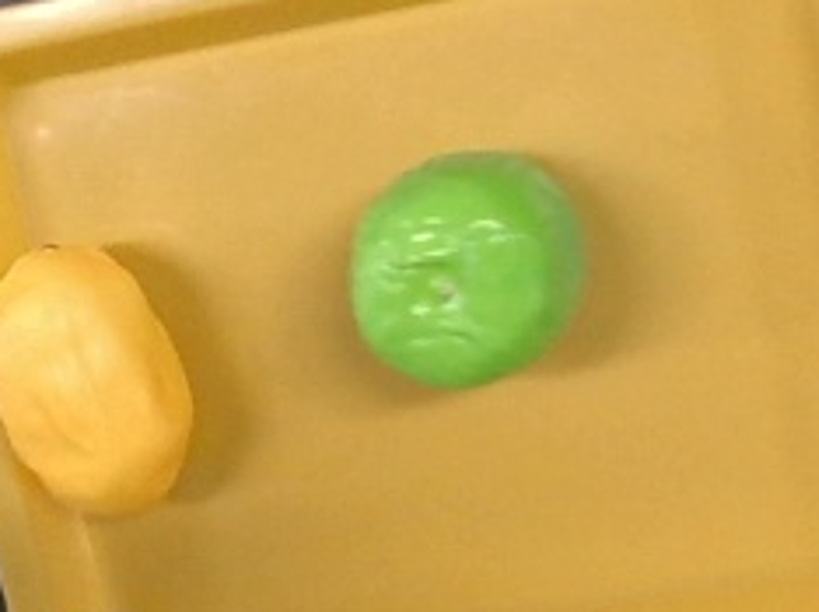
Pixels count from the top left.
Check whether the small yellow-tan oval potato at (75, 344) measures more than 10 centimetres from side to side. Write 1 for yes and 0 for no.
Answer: 0
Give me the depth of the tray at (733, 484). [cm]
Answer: 45.9 centimetres
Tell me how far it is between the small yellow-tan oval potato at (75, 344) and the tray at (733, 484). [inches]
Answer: 8.5 inches
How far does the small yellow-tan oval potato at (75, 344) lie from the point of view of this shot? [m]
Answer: 0.407 metres
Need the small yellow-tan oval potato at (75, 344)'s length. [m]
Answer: 0.087 metres
